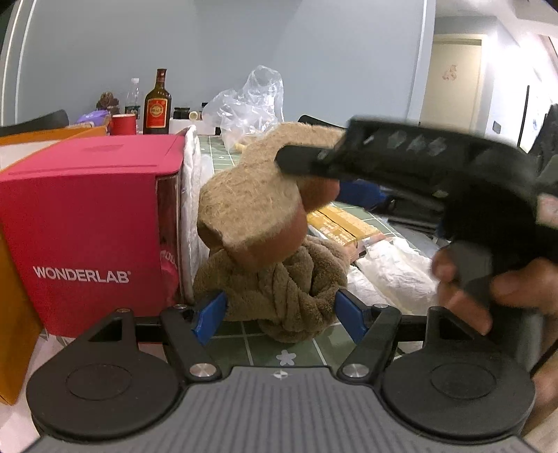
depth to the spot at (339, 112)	1140mm
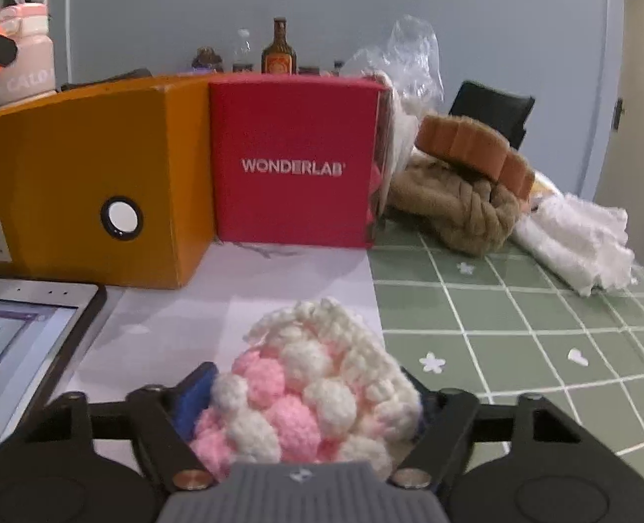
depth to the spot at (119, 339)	176mm
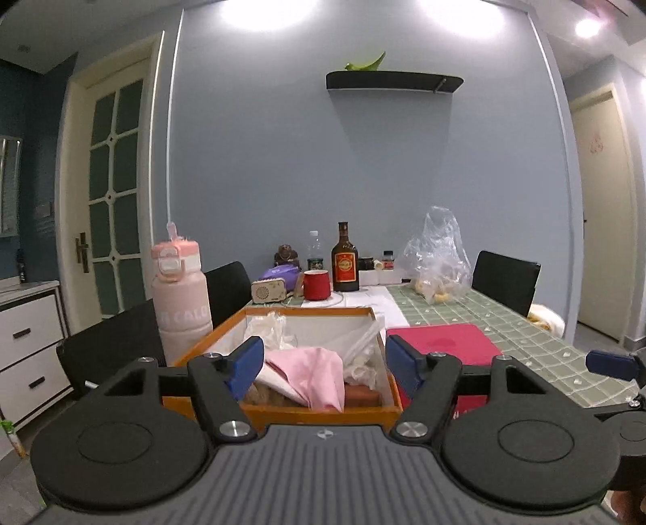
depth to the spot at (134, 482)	37mm
